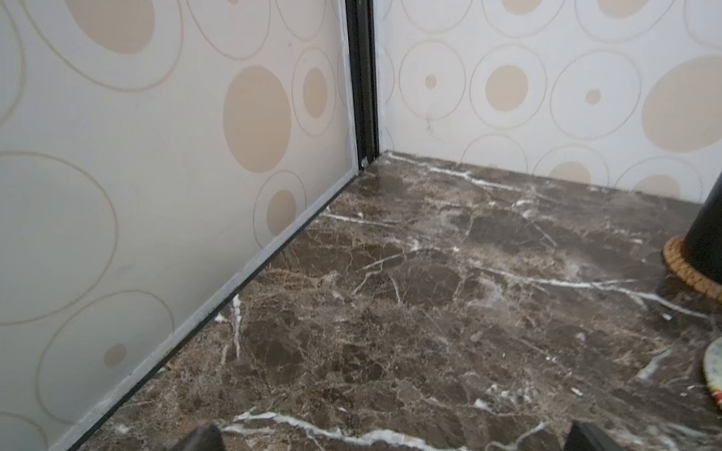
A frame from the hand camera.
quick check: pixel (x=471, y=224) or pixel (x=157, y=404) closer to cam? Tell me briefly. The nearer one is pixel (x=157, y=404).
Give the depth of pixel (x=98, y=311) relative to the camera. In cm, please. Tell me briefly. 28 centimeters.
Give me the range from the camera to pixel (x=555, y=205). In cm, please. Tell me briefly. Roughly 41 centimeters.
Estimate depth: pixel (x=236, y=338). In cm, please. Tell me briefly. 29 centimeters, roughly.
